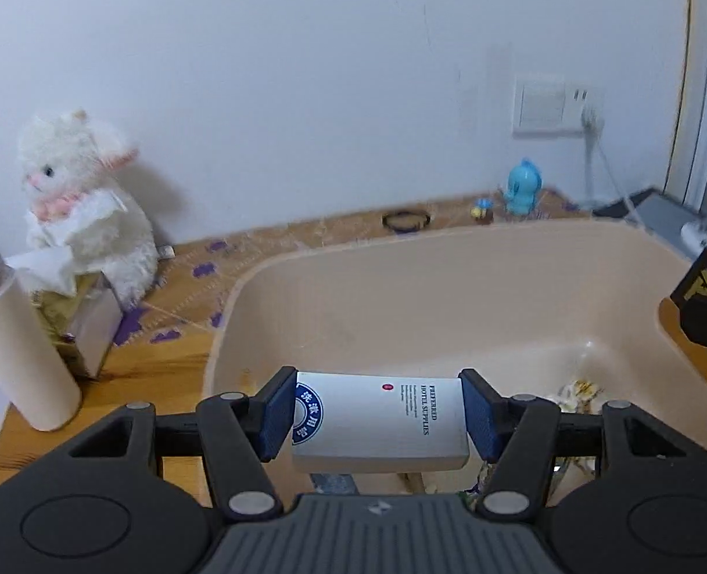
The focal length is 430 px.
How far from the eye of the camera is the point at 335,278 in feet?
0.96

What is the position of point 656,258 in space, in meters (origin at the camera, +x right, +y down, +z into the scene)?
(0.224, -0.020, 0.265)

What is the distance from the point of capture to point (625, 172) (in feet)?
2.20

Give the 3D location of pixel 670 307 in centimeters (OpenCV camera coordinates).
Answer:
(22.9, 1.7, 25.4)

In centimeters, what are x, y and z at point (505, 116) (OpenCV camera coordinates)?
(21.7, -24.6, 56.5)

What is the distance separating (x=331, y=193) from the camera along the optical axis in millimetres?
578

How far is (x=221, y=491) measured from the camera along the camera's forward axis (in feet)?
0.21

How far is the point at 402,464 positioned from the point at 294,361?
0.20m

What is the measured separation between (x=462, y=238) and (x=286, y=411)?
20.0 centimetres

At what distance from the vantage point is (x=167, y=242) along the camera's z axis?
1.832 feet

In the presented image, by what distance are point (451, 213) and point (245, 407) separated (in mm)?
509

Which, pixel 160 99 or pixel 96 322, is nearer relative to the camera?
pixel 96 322

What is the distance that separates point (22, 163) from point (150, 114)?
6.75 inches

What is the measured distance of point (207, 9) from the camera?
405 mm

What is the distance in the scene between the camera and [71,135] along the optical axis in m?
0.37

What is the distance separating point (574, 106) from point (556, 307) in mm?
423

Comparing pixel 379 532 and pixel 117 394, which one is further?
pixel 117 394

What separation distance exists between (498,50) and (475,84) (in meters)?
0.06

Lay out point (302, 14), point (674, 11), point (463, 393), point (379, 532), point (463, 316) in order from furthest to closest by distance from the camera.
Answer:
point (674, 11) > point (302, 14) > point (463, 316) > point (463, 393) > point (379, 532)

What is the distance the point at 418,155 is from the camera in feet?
1.88

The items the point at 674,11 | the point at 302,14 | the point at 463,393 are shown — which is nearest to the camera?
the point at 463,393

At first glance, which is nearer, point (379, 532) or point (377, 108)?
point (379, 532)

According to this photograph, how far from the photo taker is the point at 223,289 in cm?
46.8
